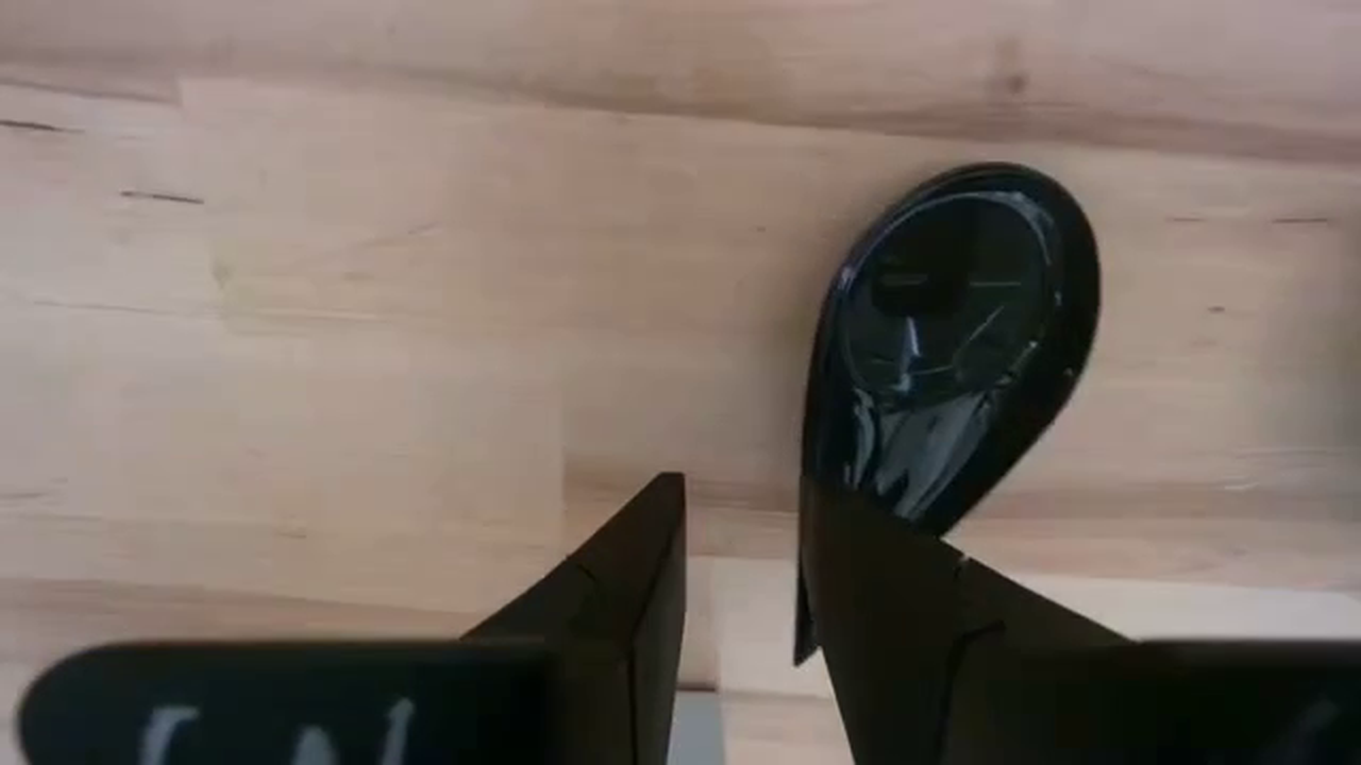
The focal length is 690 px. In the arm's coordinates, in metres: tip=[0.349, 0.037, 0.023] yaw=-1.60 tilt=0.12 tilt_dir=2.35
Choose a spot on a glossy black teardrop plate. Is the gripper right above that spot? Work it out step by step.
Glossy black teardrop plate: at (960, 319)
Spot straight below the gripper: (750, 422)
Error right in the image ≈ 0.033 m
Error up in the image ≈ 0.026 m
Image right, in the arm's axes = (cos(yaw), sin(yaw)) = (cos(-1.60), sin(-1.60)) = (-0.029, -1.000)
Image up, in the arm's axes = (-sin(yaw), cos(yaw)) = (1.000, -0.029)
Move = error right * image right + error up * image up = 0.033 * (-0.029, -1.000) + 0.026 * (1.000, -0.029) = (0.025, -0.034) m
New position = tip + move = (0.349, 0.037) + (0.025, -0.034) = (0.374, 0.003) m
Distance to move = sqrt(0.025^2 + (-0.034)^2) = 0.042 m
Lined up (within 0.02 m)? 0.042 >= 0.02, so no
